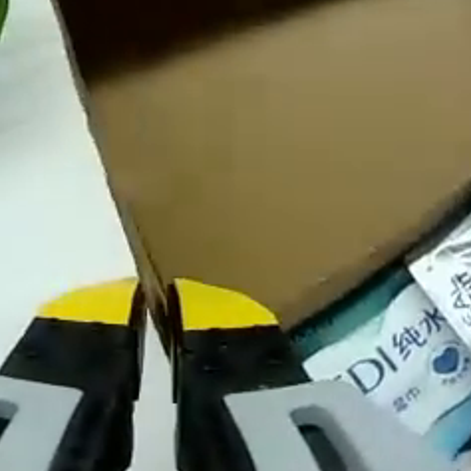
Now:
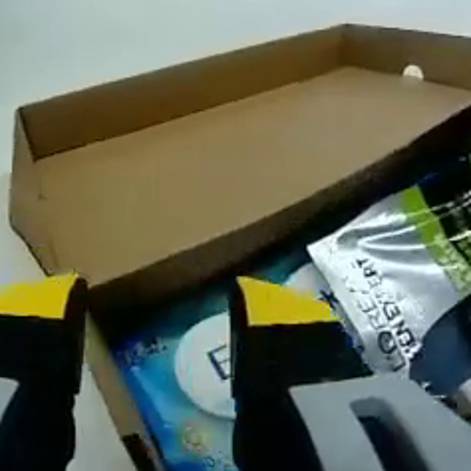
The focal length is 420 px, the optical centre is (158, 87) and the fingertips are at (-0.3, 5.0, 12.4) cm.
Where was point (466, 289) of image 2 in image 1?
out of view
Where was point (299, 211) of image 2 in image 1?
[404, 237]
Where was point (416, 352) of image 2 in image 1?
out of view
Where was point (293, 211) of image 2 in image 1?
[399, 238]
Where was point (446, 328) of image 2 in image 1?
out of view
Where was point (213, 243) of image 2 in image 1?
[330, 278]
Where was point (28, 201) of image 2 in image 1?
[127, 227]
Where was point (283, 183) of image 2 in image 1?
[387, 207]
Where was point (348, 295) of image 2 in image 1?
[453, 310]
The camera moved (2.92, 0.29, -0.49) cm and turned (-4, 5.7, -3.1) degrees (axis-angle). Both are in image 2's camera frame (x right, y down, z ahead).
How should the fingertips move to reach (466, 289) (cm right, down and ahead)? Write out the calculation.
In image 1: out of view, so can't triangulate
Estimated depth ≈ 15.5 cm
Right of the camera ≈ 16.0 cm
Down from the camera ≈ 10.5 cm
From the fingertips = (right, down, depth) - fingertips = (16.0, 10.5, 15.5) - (-0.3, 5.0, 12.4) = (16.3, 5.5, 3.1) cm
Is that point where the fingertips would close? no
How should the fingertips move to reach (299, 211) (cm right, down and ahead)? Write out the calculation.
In image 1: (404, 237)
Lens distortion: too large to triangulate
Estimated depth ≈ 18.6 cm
Right of the camera ≈ 6.7 cm
Down from the camera ≈ 5.9 cm
From the fingertips = (right, down, depth) - fingertips = (6.7, 5.9, 18.6) - (-0.3, 5.0, 12.4) = (7.0, 0.9, 6.2) cm
Is that point where the fingertips would close? no
